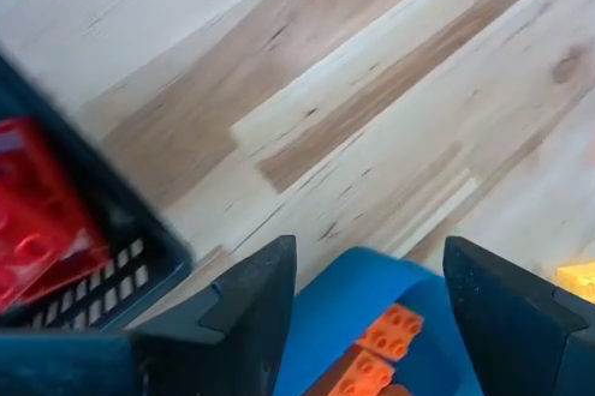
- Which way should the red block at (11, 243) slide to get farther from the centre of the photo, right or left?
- Left
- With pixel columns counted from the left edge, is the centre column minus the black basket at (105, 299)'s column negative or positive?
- Positive
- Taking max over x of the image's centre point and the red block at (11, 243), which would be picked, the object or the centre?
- The centre
